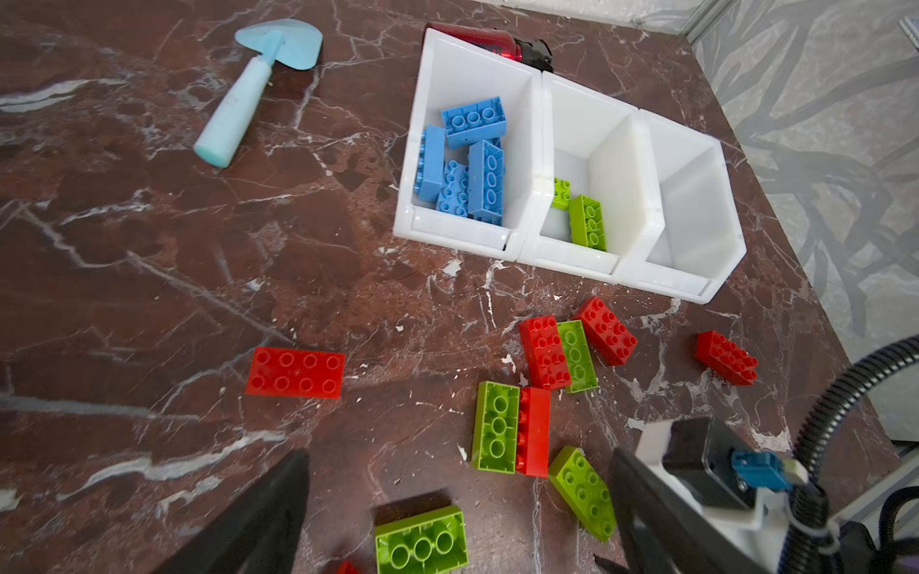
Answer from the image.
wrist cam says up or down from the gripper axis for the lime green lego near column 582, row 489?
Down

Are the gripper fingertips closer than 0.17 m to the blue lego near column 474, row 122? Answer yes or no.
No

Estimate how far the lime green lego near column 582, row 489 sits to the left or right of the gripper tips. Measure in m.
Right 0.107 m

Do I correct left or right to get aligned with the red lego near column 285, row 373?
Left

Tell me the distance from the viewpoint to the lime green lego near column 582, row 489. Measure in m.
0.273 m

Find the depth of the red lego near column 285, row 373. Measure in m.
0.237 m

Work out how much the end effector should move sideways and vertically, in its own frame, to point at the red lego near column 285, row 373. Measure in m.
Left 0.124 m, down 0.073 m

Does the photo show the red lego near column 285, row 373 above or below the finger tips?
Above

